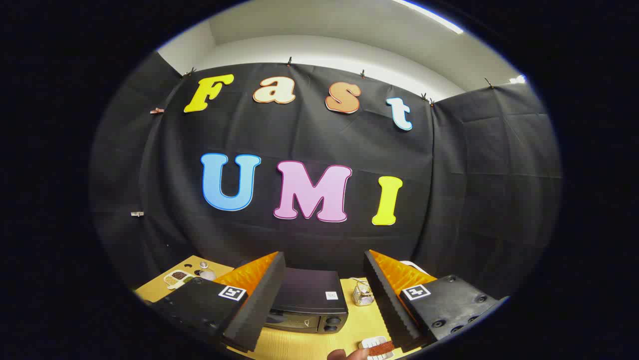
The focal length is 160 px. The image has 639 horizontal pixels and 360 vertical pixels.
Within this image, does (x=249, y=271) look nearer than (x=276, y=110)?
Yes

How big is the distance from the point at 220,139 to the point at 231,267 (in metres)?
0.788

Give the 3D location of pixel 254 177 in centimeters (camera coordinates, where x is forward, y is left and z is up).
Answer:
(74.0, 34.0, 5.0)

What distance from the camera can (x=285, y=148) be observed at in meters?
0.773

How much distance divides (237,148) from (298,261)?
28.92 inches

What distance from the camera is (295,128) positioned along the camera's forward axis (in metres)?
0.785

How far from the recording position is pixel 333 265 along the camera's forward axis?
2.549 ft

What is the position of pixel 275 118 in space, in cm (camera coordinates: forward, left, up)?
(76.8, 25.8, 41.5)

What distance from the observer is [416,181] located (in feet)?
2.960

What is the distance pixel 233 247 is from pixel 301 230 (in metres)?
0.388

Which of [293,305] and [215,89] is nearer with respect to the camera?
[293,305]

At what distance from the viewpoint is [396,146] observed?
890 millimetres

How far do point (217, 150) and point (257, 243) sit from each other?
0.591 m

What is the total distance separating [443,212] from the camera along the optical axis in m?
0.836

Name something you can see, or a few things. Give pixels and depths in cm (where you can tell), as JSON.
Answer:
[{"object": "small white dish", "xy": [375, 346]}, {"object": "black toaster oven", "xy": [309, 305], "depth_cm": 29.3}, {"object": "small wire basket", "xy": [363, 294]}, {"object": "wooden table", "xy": [294, 345]}]

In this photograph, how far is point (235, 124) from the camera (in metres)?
0.724

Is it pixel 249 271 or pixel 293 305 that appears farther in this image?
pixel 293 305

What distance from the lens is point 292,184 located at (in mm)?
766
